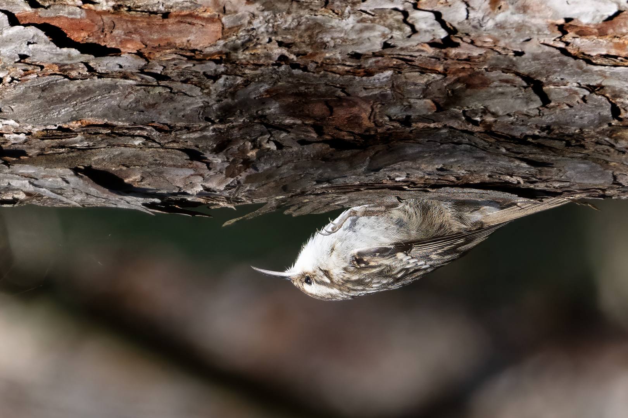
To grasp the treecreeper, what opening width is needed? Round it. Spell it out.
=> three centimetres
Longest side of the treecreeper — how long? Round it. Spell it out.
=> twelve centimetres
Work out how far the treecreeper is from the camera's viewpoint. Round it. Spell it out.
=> fifteen centimetres
